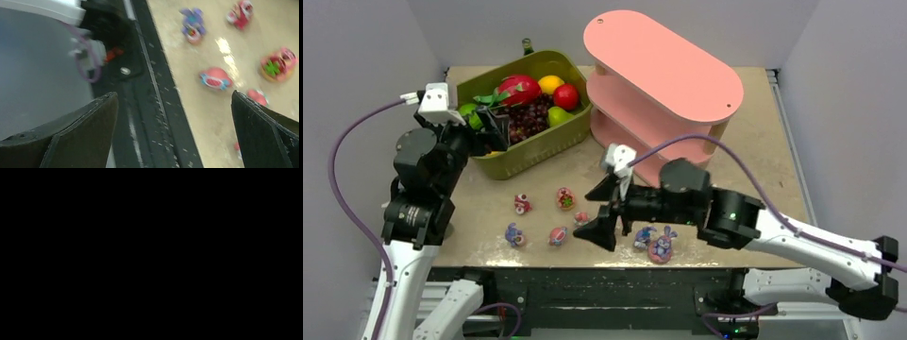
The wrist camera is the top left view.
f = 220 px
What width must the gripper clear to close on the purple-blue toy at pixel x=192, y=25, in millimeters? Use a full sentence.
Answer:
To fit around the purple-blue toy at pixel x=192, y=25, the fingers should spread 38 mm.
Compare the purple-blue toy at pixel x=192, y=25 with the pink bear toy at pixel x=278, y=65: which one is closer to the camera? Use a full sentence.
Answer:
When the purple-blue toy at pixel x=192, y=25 and the pink bear toy at pixel x=278, y=65 are compared by distance to the camera, the closer is the pink bear toy.
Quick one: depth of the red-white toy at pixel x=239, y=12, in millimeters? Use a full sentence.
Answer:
From the lens, the red-white toy at pixel x=239, y=12 is about 397 mm away.
